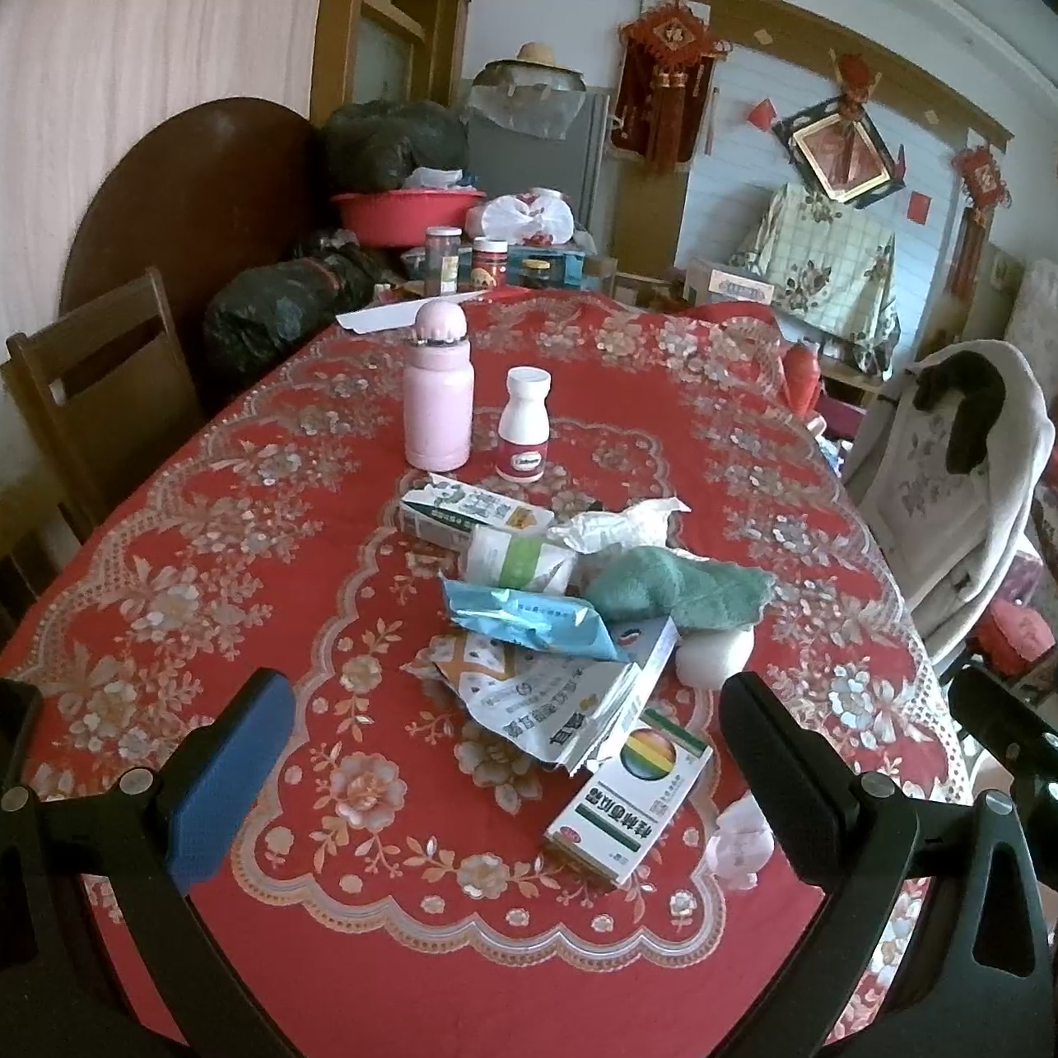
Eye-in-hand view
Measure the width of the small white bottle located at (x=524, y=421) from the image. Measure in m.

My estimate is 0.047m.

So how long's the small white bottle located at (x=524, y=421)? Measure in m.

Estimated 0.113m.

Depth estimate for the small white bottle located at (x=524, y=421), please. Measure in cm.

The camera is 46.3cm from the small white bottle located at (x=524, y=421).

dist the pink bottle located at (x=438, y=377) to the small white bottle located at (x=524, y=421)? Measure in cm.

Around 9.0cm, point to point.

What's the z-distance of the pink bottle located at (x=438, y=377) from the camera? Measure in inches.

The pink bottle located at (x=438, y=377) sits about 17.3in away.

